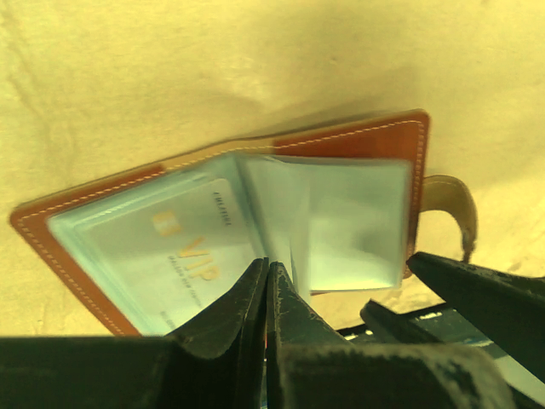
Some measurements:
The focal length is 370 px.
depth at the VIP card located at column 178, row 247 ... 15.4 cm.
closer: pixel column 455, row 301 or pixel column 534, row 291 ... Pixel column 534, row 291.
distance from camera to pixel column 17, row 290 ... 15.9 cm.
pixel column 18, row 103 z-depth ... 11.5 cm.
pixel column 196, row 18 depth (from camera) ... 11.3 cm.
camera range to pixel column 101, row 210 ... 13.9 cm.
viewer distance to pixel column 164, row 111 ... 12.8 cm.
